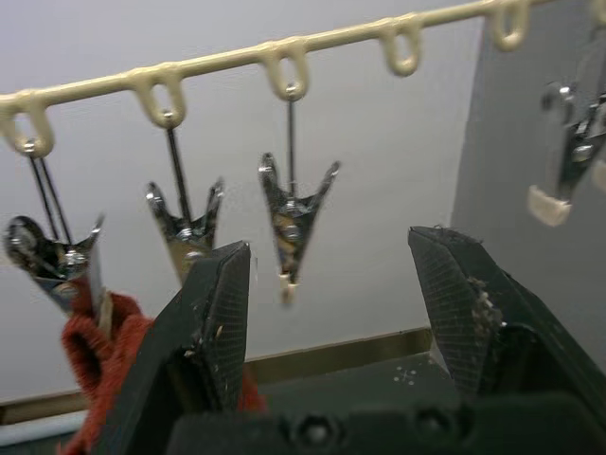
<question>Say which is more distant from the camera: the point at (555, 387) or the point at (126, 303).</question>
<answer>The point at (126, 303).</answer>
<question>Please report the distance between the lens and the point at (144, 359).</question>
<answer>62 millimeters.</answer>
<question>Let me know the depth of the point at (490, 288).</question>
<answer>70 millimeters.</answer>
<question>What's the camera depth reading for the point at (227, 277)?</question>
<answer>81 millimeters.</answer>
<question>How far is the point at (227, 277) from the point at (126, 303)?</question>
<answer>131 millimeters.</answer>
